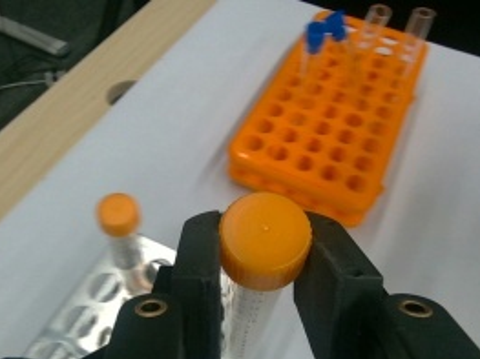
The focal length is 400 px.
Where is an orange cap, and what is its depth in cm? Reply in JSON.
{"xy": [263, 223], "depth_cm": 9.1}
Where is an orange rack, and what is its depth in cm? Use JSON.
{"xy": [314, 139], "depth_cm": 33.4}
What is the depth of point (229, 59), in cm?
46.1
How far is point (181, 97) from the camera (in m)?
0.424
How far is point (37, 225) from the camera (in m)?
0.336
